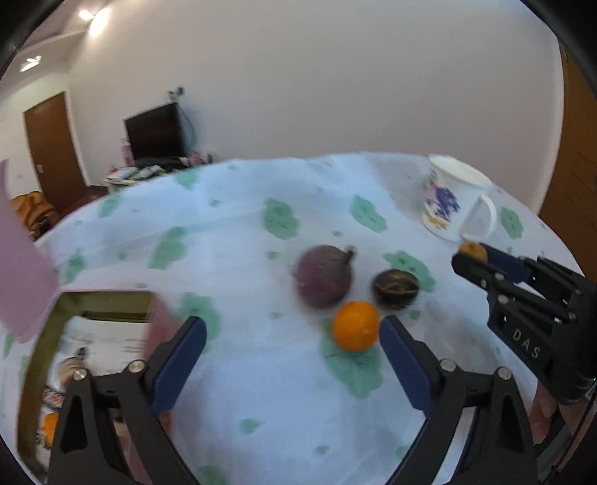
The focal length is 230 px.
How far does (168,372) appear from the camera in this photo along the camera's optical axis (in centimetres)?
7.1

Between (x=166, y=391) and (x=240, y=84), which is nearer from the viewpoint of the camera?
(x=166, y=391)

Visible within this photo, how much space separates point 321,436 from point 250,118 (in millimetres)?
1467

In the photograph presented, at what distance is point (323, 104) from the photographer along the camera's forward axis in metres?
1.00

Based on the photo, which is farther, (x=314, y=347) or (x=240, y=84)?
(x=240, y=84)

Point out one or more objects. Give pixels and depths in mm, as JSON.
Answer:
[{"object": "purple fruit", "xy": [324, 280], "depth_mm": 168}, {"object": "small orange fruit", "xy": [355, 327], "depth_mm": 148}]

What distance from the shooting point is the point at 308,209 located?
0.30 metres

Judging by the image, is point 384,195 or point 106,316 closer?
point 106,316

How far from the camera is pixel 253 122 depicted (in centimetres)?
120.4

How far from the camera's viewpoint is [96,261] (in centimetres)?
23.2

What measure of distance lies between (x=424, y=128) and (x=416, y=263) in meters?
1.05

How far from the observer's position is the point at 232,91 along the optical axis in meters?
1.11

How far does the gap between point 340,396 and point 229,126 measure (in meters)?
1.54

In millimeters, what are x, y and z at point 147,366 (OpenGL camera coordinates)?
(-55, -42, -67)

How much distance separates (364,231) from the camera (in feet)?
0.90

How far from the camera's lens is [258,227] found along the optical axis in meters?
0.28

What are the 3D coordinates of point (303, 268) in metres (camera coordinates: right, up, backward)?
(0.009, -0.010, -0.177)

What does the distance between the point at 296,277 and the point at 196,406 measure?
0.13m
